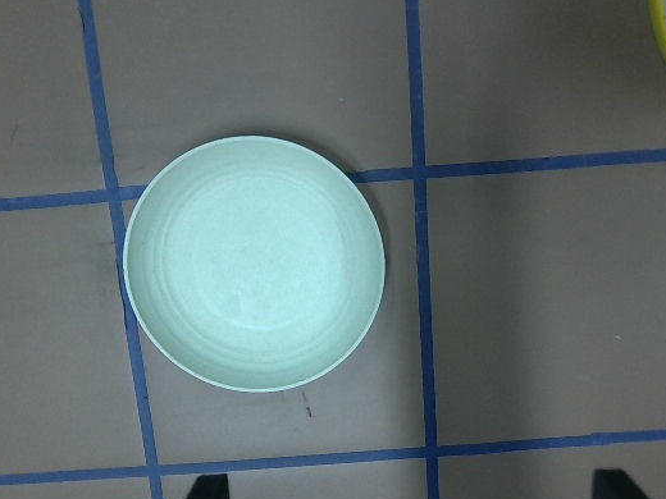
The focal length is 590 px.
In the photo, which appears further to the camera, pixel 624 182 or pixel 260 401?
pixel 260 401

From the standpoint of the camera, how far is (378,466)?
51.1 cm

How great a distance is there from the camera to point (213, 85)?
1.526 ft

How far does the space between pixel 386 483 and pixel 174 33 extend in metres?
0.41

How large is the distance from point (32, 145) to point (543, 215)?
1.337 ft

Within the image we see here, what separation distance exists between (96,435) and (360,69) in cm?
37.8

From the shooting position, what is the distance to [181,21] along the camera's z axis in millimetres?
459

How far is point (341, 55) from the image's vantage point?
45.8 cm

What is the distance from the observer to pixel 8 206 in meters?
0.48

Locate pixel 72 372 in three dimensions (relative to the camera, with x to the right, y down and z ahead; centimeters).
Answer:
(-21.9, 10.4, 50.7)

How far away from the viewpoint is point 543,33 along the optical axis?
449mm

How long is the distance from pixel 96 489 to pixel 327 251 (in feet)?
0.97

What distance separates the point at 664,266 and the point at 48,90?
1.669ft

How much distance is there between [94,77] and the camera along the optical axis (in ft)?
1.53

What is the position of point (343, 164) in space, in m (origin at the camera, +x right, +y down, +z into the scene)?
(0.009, -0.067, 0.471)

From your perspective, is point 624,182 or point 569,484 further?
point 569,484

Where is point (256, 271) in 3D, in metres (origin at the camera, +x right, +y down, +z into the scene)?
(-0.062, 0.018, 0.484)

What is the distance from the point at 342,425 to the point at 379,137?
0.802 ft

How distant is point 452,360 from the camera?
0.49m

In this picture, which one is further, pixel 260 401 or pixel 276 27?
pixel 260 401

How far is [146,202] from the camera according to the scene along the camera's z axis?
0.46 m
